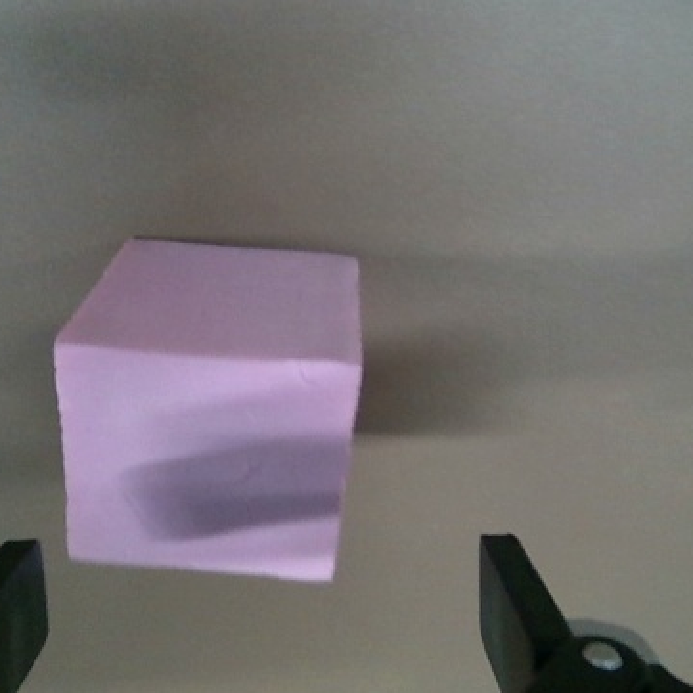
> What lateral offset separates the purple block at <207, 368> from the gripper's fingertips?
1.1 cm to the left
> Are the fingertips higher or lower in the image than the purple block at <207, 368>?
lower
